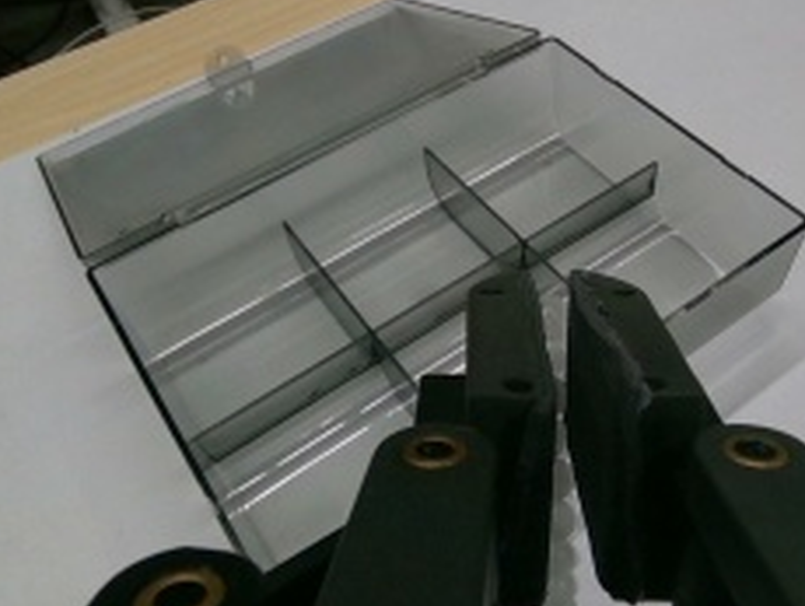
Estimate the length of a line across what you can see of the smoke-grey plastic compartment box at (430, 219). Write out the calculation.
Physical span ≈ 19.3 cm
Endpoints: (142, 368), (649, 108)
Span in pixels = √((649 − 142)² + (368 − 108)²) = 570 px
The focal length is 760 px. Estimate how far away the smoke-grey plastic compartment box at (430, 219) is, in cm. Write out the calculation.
Distance = focal length × physical span / span in pixels = 760 × 19.3 / 570 = 25.7 cm
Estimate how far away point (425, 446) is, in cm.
7.7
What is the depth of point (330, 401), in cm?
24.3
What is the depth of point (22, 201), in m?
0.311
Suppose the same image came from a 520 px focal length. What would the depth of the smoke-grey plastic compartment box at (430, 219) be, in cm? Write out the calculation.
Distance = focal length × physical span / span in pixels = 520 × 19.3 / 570 = 17.6 cm
